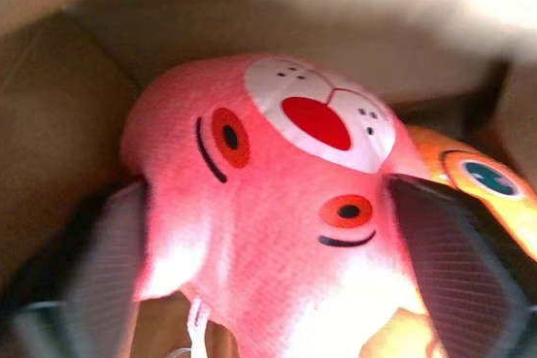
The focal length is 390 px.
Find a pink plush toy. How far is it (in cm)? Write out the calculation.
Location: (264, 152)
Opposite edges: (148, 224), (395, 224)
Size in the image = 395 - 148 = 247 px
True size ≈ 6.3 cm
Depth = focal length * true size / size in the image = 390 * 6.3 / 247 = 9.9 cm
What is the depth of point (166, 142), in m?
0.10
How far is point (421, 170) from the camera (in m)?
0.12
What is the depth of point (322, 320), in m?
0.09
